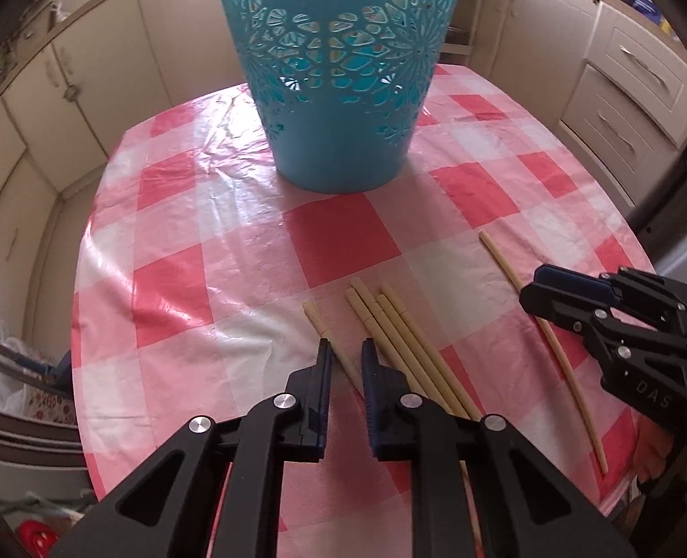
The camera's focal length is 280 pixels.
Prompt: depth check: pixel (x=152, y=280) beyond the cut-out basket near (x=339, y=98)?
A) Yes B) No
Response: A

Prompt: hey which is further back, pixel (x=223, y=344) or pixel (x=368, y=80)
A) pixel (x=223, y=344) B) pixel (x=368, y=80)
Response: A

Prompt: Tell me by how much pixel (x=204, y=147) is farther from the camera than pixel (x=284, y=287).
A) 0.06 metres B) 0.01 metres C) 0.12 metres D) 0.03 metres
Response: A

